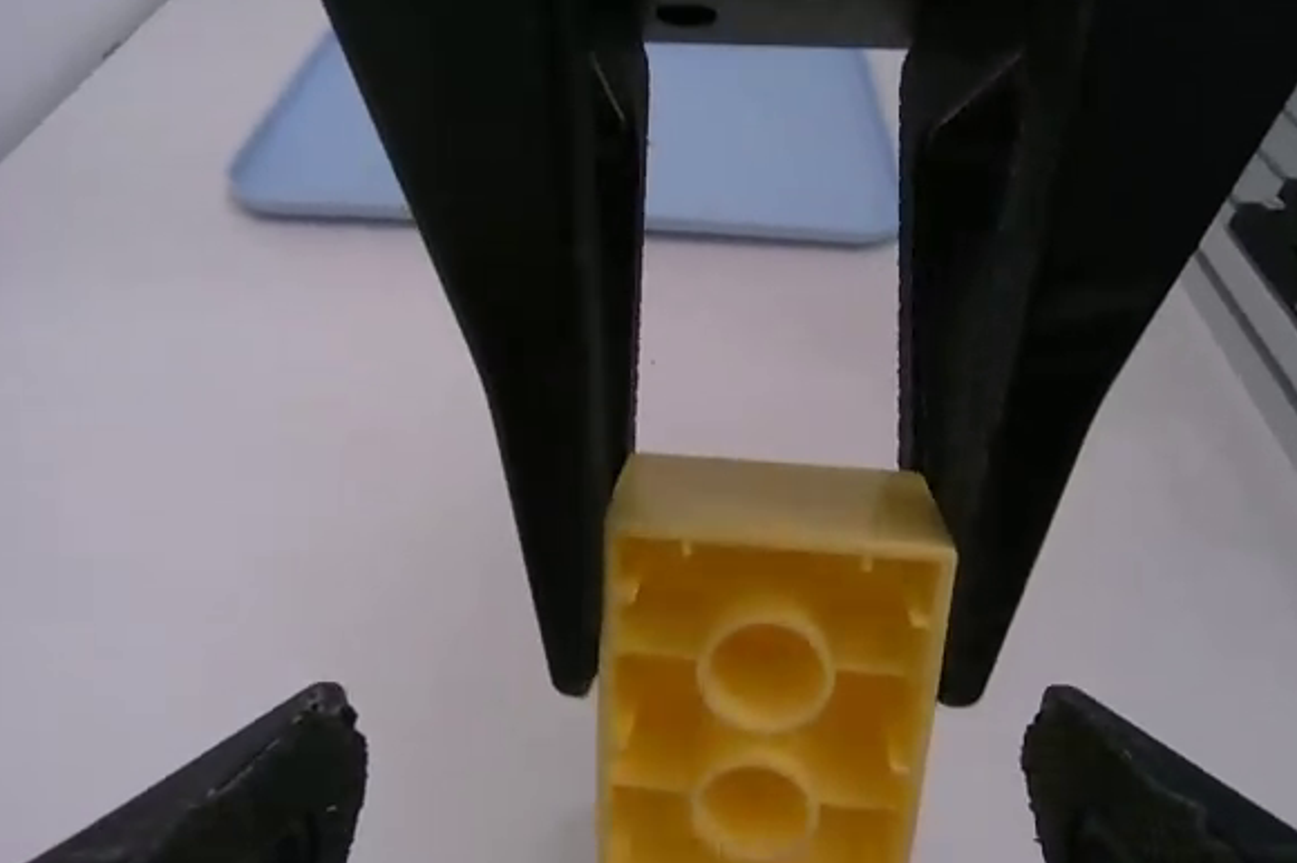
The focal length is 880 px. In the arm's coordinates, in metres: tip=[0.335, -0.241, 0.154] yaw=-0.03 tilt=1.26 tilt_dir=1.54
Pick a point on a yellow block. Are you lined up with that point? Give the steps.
Yellow block: pixel (768, 703)
Where the gripper would land if lowered straight down: (690, 734)
Offset right in the picture ≈ 0.008 m
Offset up in the picture ≈ -0.003 m
Picture right, in the arm's axes = (cos(yaw), sin(yaw)) = (cos(-0.03), sin(-0.03)) = (1.000, -0.030)
Picture up, in the arm's axes = (-sin(yaw), cos(yaw)) = (0.030, 1.000)
Move = offset right × picture right + offset up × picture up = 0.008 × (1.000, -0.030) + (-0.003) × (0.030, 1.000) = (0.008, -0.003) m
Target = tip + move = (0.335, -0.241) + (0.008, -0.003) = (0.343, -0.244) m
Distance to move = √(0.008² + (-0.003)²) = 0.009 m
Lined up (within 0.02 m)? 0.009 < 0.02, so yes
